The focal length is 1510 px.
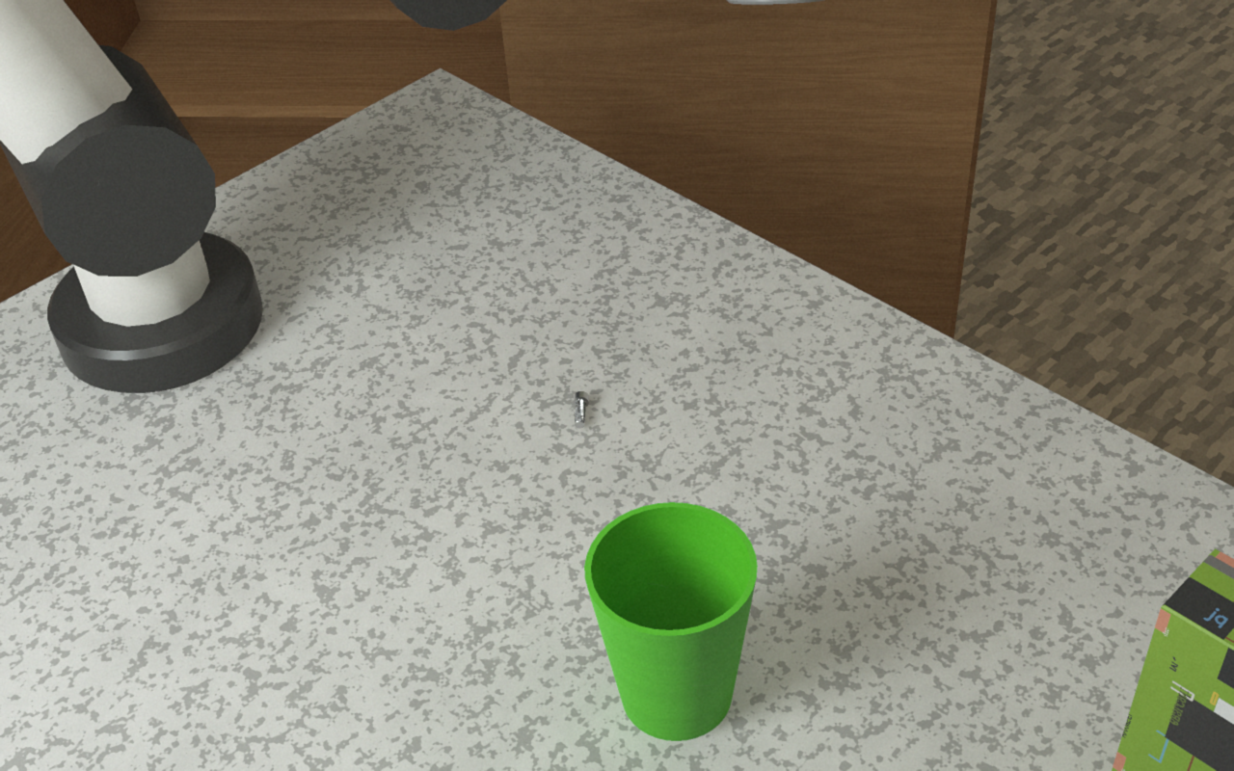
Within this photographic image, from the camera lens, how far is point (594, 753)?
2.361 feet

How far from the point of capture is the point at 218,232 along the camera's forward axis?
1043 mm

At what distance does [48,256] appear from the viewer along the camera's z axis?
1473mm

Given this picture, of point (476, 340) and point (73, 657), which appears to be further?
point (476, 340)

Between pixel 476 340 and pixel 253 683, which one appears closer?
pixel 253 683

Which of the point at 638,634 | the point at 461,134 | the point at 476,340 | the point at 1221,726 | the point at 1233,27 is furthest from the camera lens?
the point at 1233,27

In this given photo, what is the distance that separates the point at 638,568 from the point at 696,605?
3.9 centimetres

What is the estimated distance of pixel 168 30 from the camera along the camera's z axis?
5.199ft

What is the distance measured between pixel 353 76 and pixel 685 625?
0.911 metres

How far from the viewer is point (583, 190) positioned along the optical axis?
1056 millimetres

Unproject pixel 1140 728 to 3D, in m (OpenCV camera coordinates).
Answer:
(0.213, 0.139, 0.613)

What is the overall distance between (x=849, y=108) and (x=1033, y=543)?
0.678 m

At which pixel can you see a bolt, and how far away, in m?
(580, 408), 0.884 m

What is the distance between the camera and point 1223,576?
1.882 feet

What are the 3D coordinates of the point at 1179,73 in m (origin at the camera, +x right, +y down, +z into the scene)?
(0.893, -0.495, 2.391)

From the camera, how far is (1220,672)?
56.1 centimetres

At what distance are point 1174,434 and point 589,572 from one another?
133.0cm

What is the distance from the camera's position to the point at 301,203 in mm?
1063
